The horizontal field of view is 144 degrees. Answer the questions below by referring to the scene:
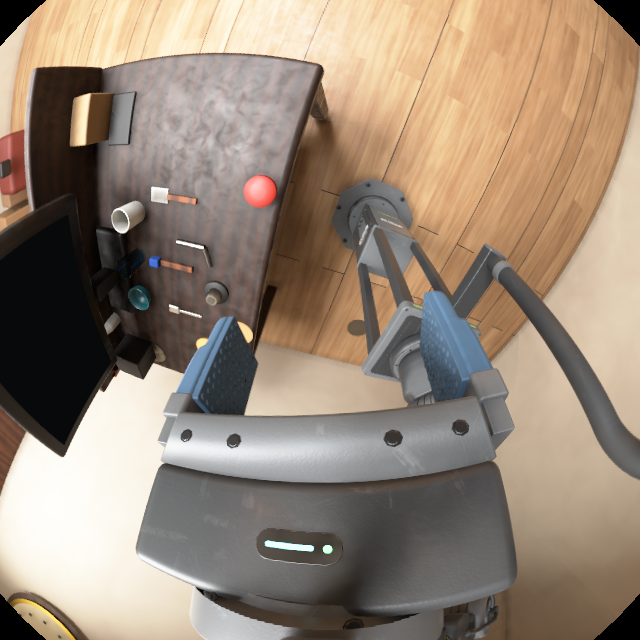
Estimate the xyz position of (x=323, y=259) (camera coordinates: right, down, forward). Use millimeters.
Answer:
(19, -326, 1340)

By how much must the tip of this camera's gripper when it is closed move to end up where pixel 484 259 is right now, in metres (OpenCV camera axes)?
(0.269, -0.107, 0.223)

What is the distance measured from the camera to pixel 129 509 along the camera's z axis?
703 millimetres

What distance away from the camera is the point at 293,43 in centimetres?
62.3

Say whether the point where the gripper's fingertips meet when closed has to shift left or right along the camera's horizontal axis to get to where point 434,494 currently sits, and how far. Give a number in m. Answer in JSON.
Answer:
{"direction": "right", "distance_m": 0.019}

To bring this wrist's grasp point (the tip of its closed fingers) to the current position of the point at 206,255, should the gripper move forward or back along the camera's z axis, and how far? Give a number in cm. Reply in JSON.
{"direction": "forward", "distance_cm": 44.0}

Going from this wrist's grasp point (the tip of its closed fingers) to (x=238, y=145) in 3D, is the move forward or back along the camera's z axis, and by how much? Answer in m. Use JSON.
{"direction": "forward", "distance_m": 0.286}

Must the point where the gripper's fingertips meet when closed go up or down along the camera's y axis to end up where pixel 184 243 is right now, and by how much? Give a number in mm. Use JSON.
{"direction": "up", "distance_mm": 197}

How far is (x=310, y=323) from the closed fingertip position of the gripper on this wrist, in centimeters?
150.5

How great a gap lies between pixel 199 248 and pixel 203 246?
1.2 cm

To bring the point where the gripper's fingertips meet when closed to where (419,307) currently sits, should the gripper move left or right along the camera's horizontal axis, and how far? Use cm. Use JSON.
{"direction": "right", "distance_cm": 16.3}

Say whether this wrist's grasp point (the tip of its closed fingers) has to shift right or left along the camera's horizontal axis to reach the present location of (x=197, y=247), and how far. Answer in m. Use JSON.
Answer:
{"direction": "left", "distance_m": 0.306}

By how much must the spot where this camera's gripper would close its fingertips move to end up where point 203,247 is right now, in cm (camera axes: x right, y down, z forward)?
(-29.0, -18.3, 42.6)

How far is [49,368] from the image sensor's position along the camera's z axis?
355mm

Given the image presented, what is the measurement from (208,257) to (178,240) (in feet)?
0.308

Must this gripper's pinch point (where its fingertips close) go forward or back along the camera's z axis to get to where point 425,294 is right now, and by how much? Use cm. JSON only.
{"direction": "back", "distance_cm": 2.1}

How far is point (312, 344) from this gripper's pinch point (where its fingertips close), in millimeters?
1634

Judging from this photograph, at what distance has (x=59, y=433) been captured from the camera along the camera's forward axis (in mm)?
378

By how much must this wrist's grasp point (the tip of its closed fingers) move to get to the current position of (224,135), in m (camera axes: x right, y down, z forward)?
(-0.203, -0.387, 0.270)
